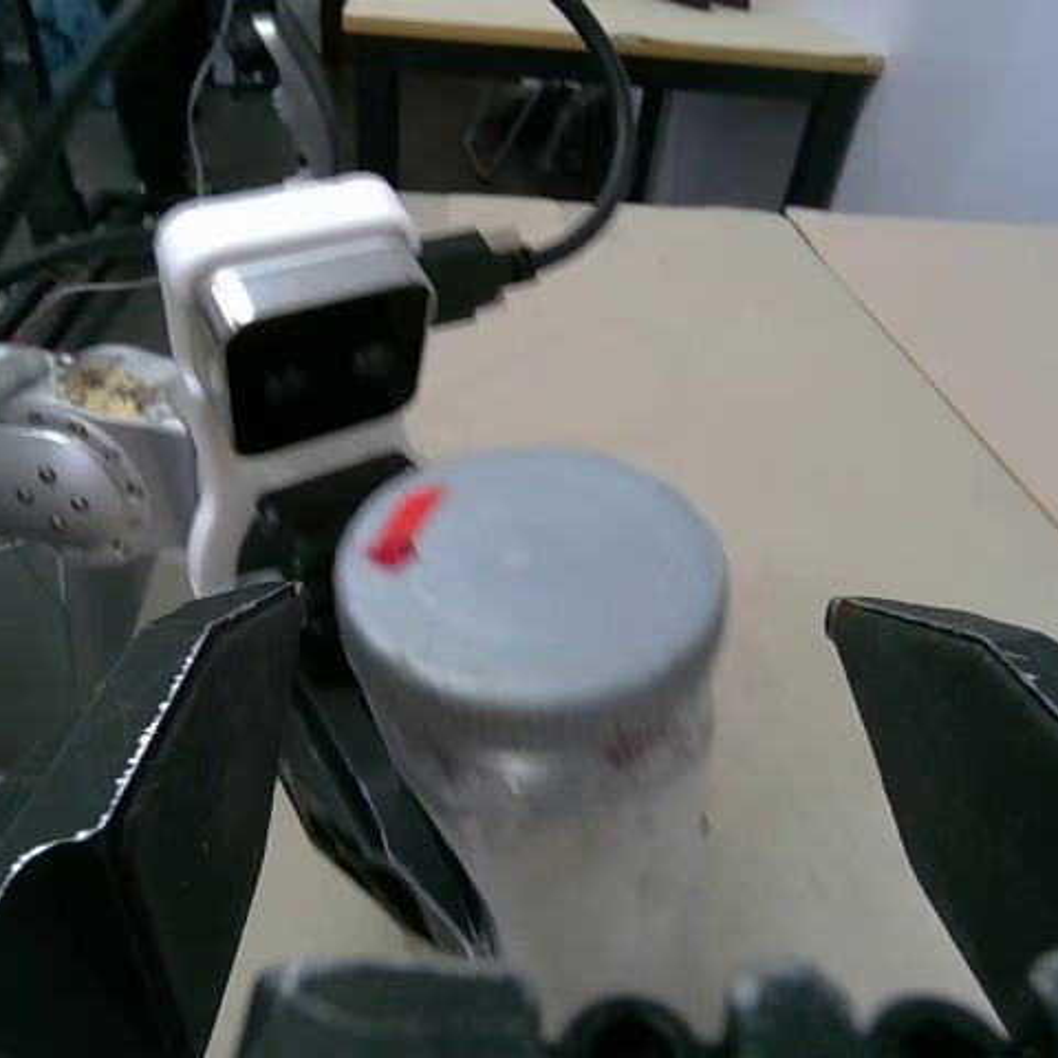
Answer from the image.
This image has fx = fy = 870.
(1) Determine the physical width of the grey lid at (x=552, y=611). Give it in inches. Return JSON.
Solution: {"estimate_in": 1.9}
(2) How far does the camera sit from the grey lid at (x=552, y=611), in inches? Return JSON.
Solution: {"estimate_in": 4.1}
